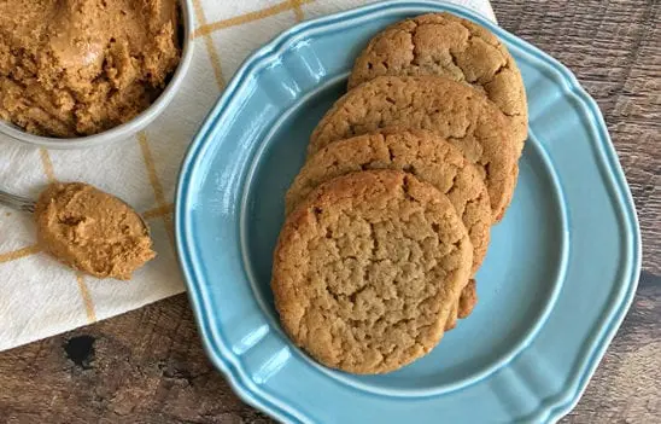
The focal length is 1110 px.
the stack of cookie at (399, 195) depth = 45.8 cm
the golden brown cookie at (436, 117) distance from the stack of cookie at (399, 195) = 4.0 cm
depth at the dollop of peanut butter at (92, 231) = 47.4 cm
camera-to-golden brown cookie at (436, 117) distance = 47.2 cm
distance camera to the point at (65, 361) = 49.0 cm
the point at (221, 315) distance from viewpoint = 47.4 cm
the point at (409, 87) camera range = 47.3 cm
